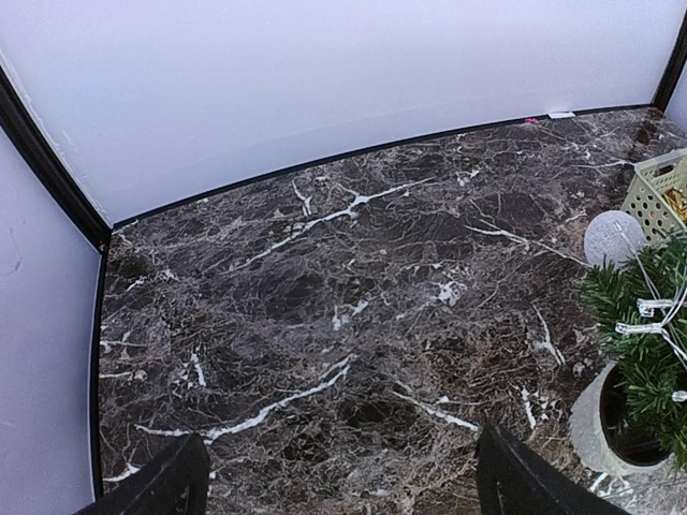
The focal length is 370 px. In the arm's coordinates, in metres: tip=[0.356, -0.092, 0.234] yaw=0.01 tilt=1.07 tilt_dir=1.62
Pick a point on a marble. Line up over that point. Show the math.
Marble: at (333, 319)
Going straight down, the gripper lands at: (364, 483)
Gap right in the image ≈ -0.024 m
Gap up in the image ≈ 0.160 m
Image right, in the arm's axes = (cos(yaw), sin(yaw)) = (cos(0.01), sin(0.01)) = (1.000, 0.010)
Image up, in the arm's axes = (-sin(yaw), cos(yaw)) = (-0.010, 1.000)
Move = gap right * image right + gap up * image up = -0.024 * (1.000, 0.010) + 0.160 * (-0.010, 1.000) = (-0.026, 0.160) m
New position = tip + move = (0.356, -0.092) + (-0.026, 0.160) = (0.330, 0.068) m
Distance to move = sqrt((-0.026)^2 + 0.160^2) = 0.162 m
Lined up before the move (within 0.02 m)? 0.162 >= 0.02, so no
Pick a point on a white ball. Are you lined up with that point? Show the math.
White ball: at (614, 236)
Going straight down, the gripper lands at: (364, 483)
Gap right in the image ≈ 0.190 m
Gap up in the image ≈ 0.124 m
Image right, in the arm's axes = (cos(yaw), sin(yaw)) = (cos(0.01), sin(0.01)) = (1.000, 0.010)
Image up, in the arm's axes = (-sin(yaw), cos(yaw)) = (-0.010, 1.000)
Move = gap right * image right + gap up * image up = 0.190 * (1.000, 0.010) + 0.124 * (-0.010, 1.000) = (0.189, 0.126) m
New position = tip + move = (0.356, -0.092) + (0.189, 0.126) = (0.545, 0.034) m
Distance to move = sqrt(0.189^2 + 0.126^2) = 0.227 m
Lined up (within 0.02 m)? 0.227 >= 0.02, so no
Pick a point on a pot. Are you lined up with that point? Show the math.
Pot: at (612, 447)
Going straight down, the gripper lands at: (364, 483)
Gap right in the image ≈ 0.191 m
Gap up in the image ≈ -0.009 m (measured in the arm's xy plane; from this camera angle, the point appears above the landing spot)
Image right, in the arm's axes = (cos(yaw), sin(yaw)) = (cos(0.01), sin(0.01)) = (1.000, 0.010)
Image up, in the arm's axes = (-sin(yaw), cos(yaw)) = (-0.010, 1.000)
Move = gap right * image right + gap up * image up = 0.191 * (1.000, 0.010) + (-0.009) * (-0.010, 1.000) = (0.191, -0.007) m
New position = tip + move = (0.356, -0.092) + (0.191, -0.007) = (0.547, -0.099) m
Distance to move = sqrt(0.191^2 + (-0.007)^2) = 0.191 m
Lined up (within 0.02 m)? 0.191 >= 0.02, so no
